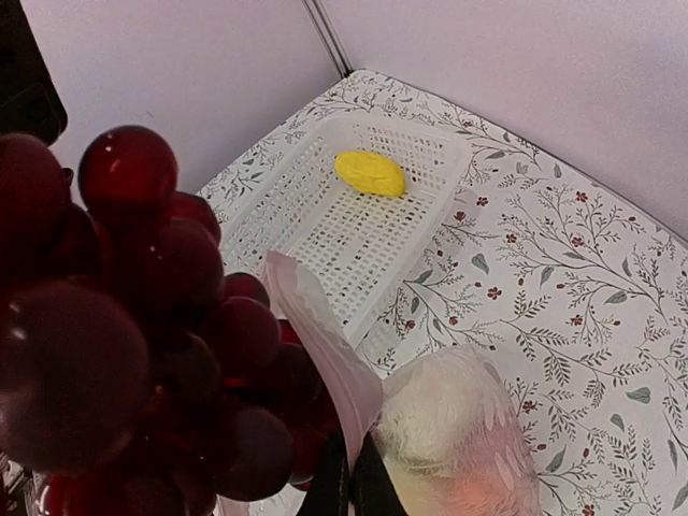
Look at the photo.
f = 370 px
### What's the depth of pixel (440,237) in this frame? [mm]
I'd say 487 millimetres.

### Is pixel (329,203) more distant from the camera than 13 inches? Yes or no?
yes

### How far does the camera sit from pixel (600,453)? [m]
Approximately 0.28 metres.

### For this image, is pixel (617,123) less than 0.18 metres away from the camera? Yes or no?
no

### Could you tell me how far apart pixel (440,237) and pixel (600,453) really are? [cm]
That's roughly 34 centimetres.

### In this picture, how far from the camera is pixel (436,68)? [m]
Maybe 0.59 metres.

